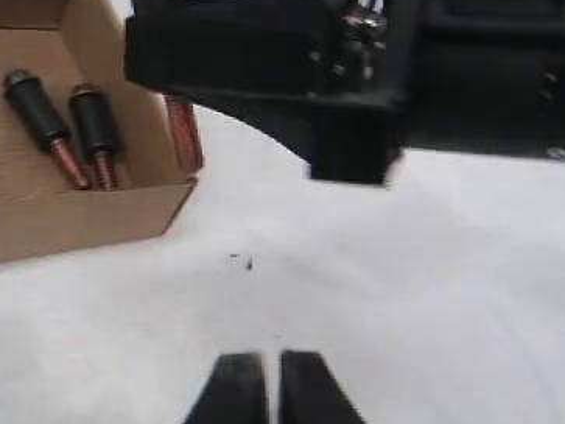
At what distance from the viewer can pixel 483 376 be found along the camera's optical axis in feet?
1.465

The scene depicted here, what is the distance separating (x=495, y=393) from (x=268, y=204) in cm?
16.7

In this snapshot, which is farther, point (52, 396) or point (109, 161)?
point (109, 161)

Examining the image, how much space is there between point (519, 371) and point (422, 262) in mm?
84

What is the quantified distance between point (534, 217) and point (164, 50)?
0.393 metres

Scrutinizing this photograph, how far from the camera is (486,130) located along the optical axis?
0.795 feet

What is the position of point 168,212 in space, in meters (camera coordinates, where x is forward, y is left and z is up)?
(0.376, 0.056, 0.000)

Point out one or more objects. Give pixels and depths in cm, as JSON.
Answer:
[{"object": "white-covered bench", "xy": [464, 401], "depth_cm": 42.9}]

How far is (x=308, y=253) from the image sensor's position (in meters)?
0.441

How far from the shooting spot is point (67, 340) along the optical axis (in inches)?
13.33

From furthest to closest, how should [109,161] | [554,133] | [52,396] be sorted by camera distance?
1. [109,161]
2. [52,396]
3. [554,133]

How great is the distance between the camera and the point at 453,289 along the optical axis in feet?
1.579

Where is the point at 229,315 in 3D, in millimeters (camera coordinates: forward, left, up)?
(389, 27, -52)

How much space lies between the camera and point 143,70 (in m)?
0.254

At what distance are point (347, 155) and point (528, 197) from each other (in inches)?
14.58

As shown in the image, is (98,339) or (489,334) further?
(489,334)

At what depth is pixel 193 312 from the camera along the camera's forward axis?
0.379 meters

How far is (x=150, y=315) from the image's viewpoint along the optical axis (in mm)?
367
